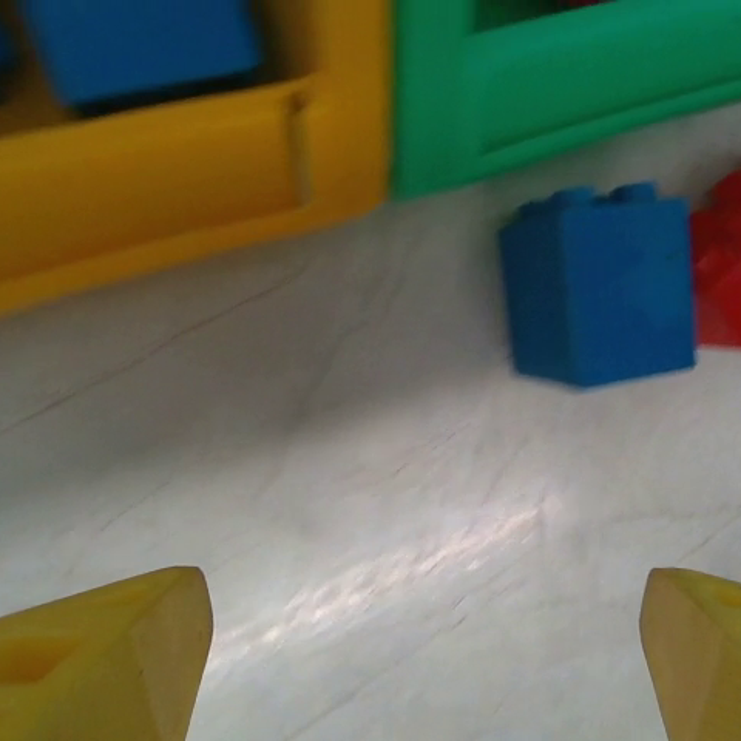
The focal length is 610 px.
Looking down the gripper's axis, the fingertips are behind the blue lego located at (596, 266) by 0.056 metres.
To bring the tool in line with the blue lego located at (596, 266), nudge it right.
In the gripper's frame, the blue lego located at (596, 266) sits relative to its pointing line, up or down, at 0.037 metres up.
